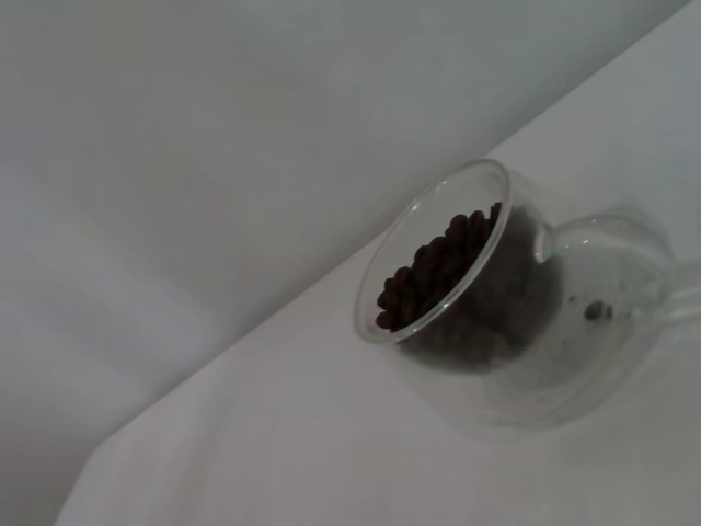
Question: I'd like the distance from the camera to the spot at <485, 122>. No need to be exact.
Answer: It's roughly 430 mm from the lens.

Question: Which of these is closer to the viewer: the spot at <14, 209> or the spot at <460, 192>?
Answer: The spot at <460, 192> is in front.

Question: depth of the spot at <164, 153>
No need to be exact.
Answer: Roughly 491 mm.

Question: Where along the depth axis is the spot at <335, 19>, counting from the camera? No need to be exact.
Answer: Approximately 398 mm.

